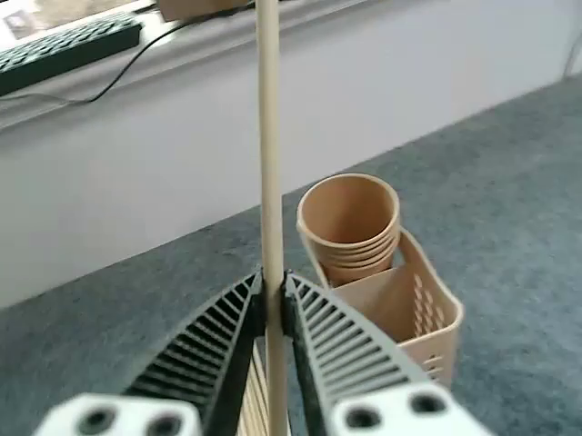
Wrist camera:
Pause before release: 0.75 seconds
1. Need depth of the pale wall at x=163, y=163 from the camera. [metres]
Around 0.583 m.
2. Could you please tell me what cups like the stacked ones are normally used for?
Holding drinks
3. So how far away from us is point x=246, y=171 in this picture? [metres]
Around 0.642 m.
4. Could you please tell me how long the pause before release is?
0.75 seconds
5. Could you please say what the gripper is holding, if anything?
The gripper is holding a long, thin, light wooden stick.
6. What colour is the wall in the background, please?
The wall is white.
